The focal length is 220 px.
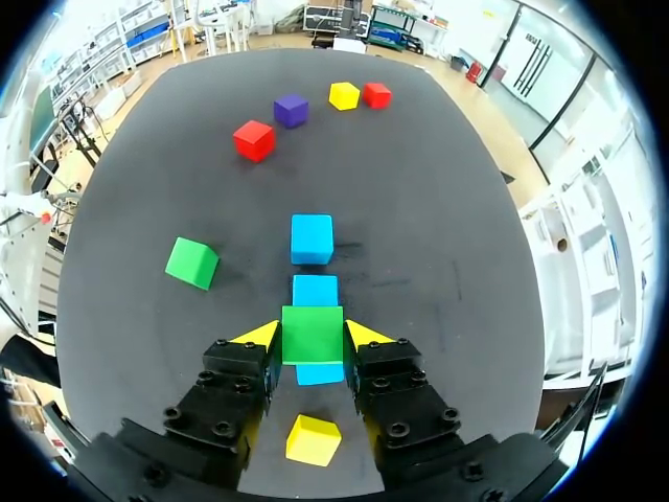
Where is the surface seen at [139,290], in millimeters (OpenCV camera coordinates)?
(-170, 44, 153)

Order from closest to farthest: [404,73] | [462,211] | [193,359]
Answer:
[193,359], [462,211], [404,73]

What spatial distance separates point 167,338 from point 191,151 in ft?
0.681

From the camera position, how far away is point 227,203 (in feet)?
0.639

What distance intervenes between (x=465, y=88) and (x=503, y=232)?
3.705 meters

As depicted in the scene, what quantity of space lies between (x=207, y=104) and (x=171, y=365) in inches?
13.50

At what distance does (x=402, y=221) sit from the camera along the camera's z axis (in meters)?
0.206

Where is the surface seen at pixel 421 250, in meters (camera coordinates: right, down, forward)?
(0.097, 0.007, 0.197)

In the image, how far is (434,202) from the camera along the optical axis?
0.723 ft

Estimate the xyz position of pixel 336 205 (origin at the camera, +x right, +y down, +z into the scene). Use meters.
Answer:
(0.015, -0.036, 0.205)

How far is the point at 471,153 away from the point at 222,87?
1.400ft

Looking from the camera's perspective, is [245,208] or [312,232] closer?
[312,232]

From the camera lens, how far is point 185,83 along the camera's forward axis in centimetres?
28.7

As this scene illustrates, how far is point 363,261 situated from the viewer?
18.7cm

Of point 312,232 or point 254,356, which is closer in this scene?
point 254,356

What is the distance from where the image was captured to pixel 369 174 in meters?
0.224

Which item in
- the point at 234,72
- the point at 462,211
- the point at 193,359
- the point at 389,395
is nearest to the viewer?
the point at 389,395

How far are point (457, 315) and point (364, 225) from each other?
128 millimetres

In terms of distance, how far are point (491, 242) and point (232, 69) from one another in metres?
0.519

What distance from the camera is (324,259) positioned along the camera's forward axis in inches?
6.66

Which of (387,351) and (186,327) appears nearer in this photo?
(387,351)

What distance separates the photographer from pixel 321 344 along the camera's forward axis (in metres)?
0.099

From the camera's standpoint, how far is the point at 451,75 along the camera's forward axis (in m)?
2.341
